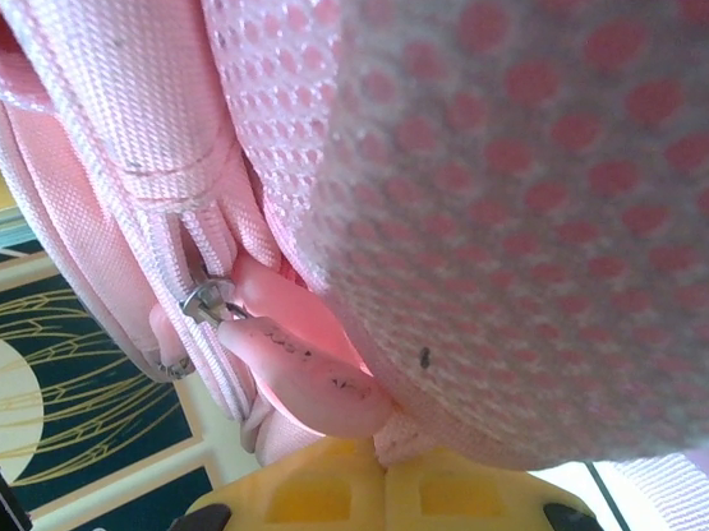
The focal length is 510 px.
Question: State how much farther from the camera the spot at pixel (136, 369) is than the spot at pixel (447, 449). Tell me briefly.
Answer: Around 67.5 cm, I think.

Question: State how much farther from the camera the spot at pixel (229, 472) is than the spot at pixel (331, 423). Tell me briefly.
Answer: Around 65.0 cm, I think.

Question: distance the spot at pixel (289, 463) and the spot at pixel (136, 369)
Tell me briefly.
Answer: 75.4 cm

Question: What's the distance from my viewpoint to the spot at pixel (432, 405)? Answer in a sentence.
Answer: The camera is 6.7 cm from the spot at pixel (432, 405).

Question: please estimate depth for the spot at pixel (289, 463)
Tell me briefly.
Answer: Somewhere near 7.5 cm.

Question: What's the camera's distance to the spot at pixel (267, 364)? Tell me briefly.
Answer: Roughly 7.4 cm from the viewpoint.

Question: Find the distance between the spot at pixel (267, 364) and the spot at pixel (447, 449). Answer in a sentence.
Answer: I get 3.0 cm.

